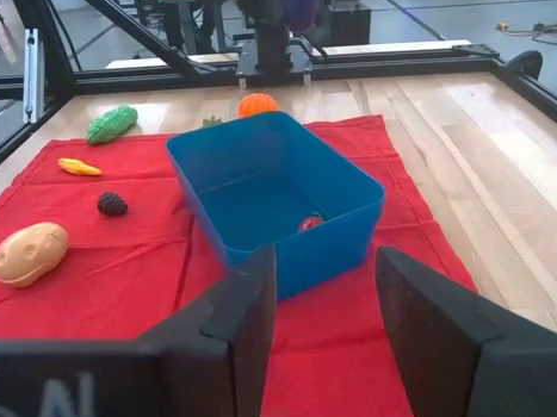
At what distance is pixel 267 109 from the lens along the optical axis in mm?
510

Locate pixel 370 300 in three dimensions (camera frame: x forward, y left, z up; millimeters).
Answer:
(286, -68, -69)

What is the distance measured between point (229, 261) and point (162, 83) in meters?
0.501

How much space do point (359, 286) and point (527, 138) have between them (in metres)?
0.334

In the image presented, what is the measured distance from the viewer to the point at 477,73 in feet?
2.158

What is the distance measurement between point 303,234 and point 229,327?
19.3cm

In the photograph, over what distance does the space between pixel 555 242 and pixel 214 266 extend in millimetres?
293

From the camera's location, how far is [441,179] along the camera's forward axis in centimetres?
41.1

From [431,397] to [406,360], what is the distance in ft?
0.036

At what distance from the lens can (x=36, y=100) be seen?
0.602 m

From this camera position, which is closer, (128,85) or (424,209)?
(424,209)

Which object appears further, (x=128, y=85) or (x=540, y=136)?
(x=128, y=85)

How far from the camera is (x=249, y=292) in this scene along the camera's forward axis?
78mm

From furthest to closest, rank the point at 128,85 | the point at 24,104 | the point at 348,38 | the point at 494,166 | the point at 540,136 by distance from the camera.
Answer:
the point at 348,38
the point at 128,85
the point at 24,104
the point at 540,136
the point at 494,166

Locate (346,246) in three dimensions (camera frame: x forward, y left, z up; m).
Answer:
(0.286, -0.050, -0.028)

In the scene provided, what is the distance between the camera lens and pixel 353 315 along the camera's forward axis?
10.93 inches

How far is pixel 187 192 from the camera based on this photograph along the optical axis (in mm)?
350

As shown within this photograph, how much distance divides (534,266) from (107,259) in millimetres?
359

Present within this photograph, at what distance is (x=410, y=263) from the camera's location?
0.094 meters

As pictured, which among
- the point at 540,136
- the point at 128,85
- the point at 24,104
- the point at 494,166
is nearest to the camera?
the point at 494,166

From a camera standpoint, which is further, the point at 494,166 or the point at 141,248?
the point at 494,166

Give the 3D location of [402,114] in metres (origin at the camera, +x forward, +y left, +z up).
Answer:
(0.541, -0.175, 0.132)

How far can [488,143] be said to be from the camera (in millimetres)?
464
